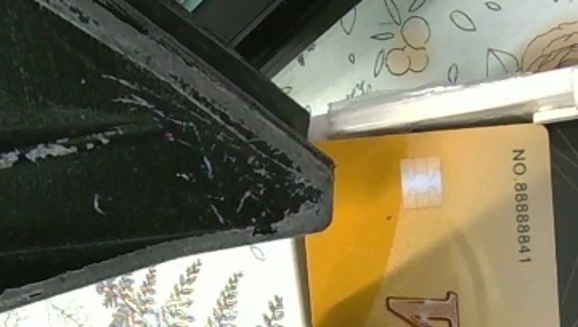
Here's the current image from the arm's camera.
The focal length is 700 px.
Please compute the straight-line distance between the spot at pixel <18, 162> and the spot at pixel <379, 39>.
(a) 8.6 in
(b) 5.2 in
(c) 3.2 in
(b) 5.2 in

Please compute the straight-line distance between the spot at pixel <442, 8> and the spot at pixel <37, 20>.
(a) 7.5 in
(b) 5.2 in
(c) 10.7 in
(b) 5.2 in

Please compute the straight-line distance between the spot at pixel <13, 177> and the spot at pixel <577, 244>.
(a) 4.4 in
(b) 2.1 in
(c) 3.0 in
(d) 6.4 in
(a) 4.4 in

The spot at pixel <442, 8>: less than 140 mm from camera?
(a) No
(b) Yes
(a) No

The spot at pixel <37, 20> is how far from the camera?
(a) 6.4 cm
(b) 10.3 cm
(b) 10.3 cm

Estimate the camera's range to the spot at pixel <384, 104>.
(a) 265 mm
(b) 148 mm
(b) 148 mm

